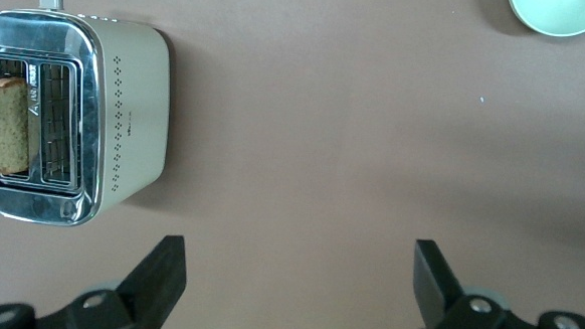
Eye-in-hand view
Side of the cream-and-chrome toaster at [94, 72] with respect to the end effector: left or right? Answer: left
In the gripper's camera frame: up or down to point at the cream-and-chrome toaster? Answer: up
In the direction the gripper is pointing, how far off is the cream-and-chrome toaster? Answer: about 27.7 cm
